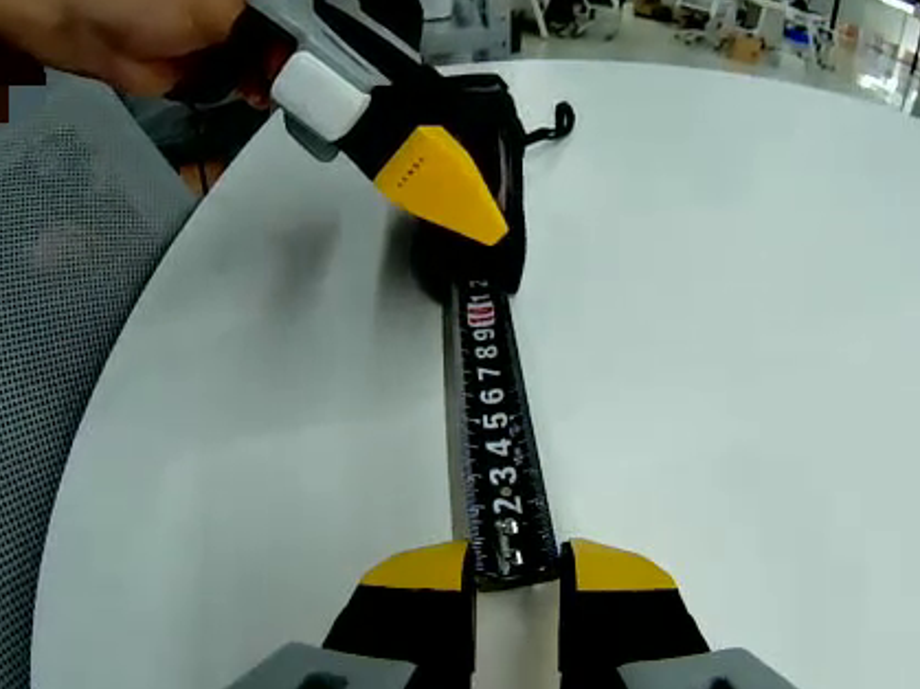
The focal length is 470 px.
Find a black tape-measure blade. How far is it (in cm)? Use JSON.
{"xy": [506, 501], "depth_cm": 12.0}
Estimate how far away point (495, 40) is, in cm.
88.5
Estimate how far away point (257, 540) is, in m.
0.13
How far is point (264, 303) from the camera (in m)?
0.21
